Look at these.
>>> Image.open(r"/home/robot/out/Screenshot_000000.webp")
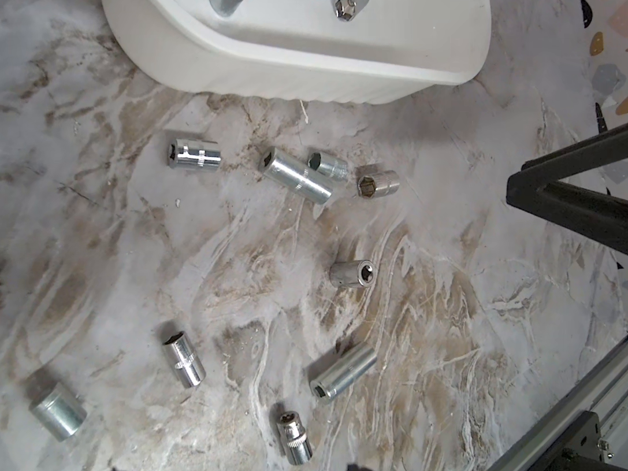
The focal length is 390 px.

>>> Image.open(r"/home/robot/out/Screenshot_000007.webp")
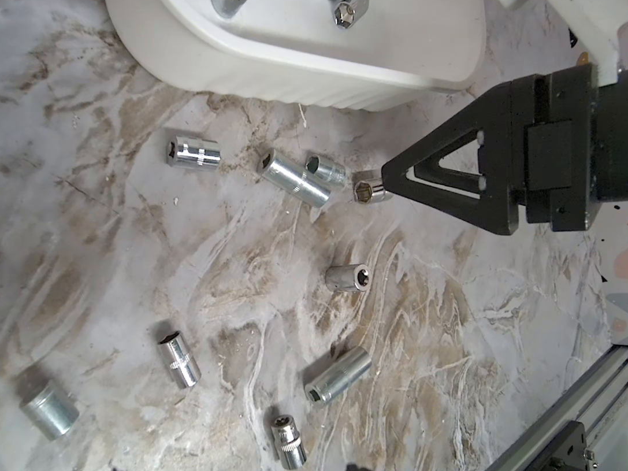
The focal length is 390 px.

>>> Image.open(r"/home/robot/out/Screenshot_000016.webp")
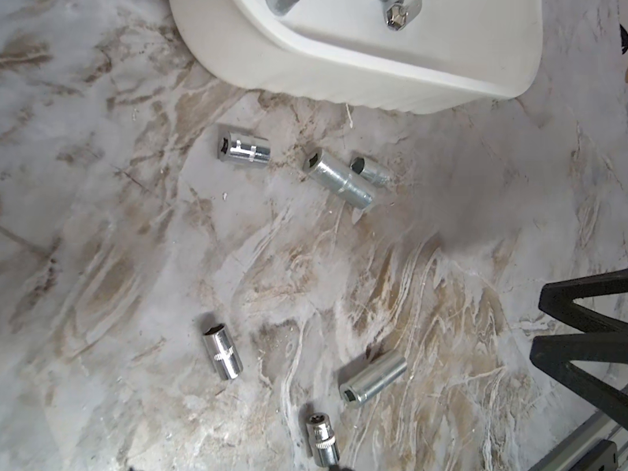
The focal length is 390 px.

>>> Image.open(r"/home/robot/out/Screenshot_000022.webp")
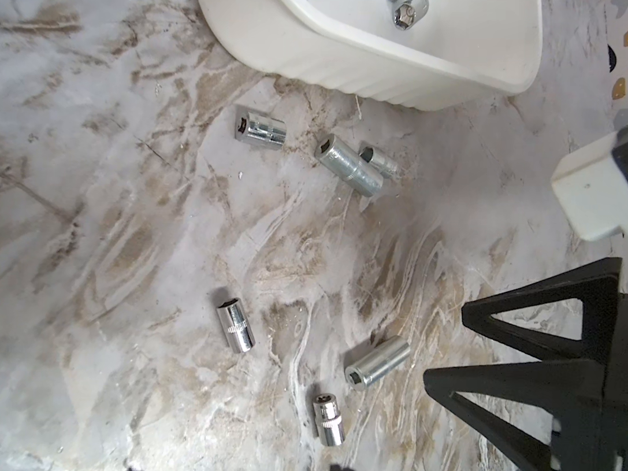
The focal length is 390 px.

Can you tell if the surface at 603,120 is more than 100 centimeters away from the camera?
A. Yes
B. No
B
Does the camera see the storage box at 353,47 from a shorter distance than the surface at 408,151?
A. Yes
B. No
A
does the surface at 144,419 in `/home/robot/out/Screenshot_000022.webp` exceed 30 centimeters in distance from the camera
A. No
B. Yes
A
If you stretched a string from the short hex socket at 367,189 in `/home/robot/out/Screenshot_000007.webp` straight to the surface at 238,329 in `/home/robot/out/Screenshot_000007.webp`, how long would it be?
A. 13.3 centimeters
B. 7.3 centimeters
A
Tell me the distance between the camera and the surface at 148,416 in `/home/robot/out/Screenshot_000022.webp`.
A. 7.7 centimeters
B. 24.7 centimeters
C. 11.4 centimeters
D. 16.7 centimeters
D
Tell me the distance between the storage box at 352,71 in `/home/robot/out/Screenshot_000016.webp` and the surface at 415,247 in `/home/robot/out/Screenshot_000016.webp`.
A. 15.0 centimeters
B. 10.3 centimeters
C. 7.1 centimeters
A
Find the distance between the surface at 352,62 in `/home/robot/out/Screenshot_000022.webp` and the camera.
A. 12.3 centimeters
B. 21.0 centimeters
B
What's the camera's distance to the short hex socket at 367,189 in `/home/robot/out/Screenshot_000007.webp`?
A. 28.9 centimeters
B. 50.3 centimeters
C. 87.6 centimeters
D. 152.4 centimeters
A
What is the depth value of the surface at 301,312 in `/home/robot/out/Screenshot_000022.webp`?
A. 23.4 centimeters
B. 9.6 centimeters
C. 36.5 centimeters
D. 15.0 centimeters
A
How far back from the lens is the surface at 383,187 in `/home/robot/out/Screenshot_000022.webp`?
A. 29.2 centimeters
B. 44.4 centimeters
A
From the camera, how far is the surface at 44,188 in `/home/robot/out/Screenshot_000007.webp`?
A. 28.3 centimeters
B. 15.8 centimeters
B
